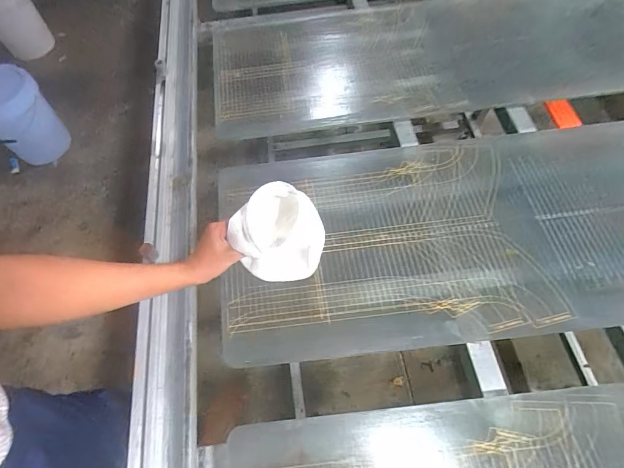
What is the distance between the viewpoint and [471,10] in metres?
0.90

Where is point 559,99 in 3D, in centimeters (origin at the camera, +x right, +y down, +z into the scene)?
(51.1, -28.1, 80.6)

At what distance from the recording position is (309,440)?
1.724 feet

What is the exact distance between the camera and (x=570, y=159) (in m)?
0.73

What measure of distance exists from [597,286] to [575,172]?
0.706 feet

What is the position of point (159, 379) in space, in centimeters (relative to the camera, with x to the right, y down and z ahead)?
(-24.4, 23.2, 55.3)

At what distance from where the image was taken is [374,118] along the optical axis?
0.76 metres

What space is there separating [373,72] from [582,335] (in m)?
1.08

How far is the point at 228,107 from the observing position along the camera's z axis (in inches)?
32.33

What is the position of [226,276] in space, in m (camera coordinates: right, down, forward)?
(-0.150, 0.073, 0.615)

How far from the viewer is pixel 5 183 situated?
4.936 ft

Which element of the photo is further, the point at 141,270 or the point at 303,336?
the point at 303,336

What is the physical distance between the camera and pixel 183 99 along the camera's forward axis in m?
0.83

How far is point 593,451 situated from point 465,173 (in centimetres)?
46.2

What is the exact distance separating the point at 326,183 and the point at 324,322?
0.27m

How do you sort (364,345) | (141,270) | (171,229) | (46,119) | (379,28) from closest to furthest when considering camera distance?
(141,270) < (364,345) < (171,229) < (379,28) < (46,119)

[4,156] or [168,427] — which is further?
[4,156]

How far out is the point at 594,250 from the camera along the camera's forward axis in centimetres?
66.7

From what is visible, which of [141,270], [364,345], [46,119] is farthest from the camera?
[46,119]

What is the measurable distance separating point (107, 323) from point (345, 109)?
1122 millimetres

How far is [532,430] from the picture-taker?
537 millimetres

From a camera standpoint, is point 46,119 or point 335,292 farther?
point 46,119

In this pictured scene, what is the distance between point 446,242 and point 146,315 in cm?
53.3
